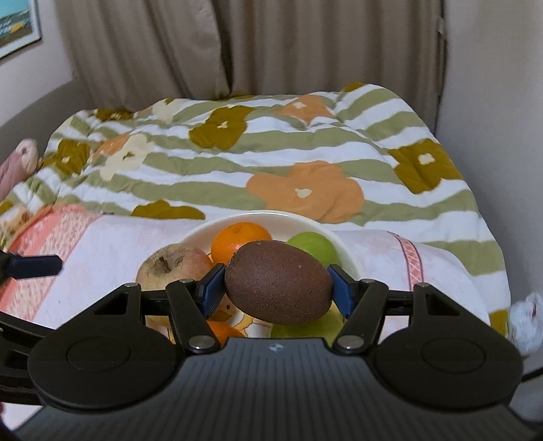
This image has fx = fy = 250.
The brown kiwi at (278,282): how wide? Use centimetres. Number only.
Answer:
5.5
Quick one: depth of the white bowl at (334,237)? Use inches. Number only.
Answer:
8.6
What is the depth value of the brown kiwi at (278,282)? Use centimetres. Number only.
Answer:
11.3
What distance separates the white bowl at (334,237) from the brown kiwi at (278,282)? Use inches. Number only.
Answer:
4.6
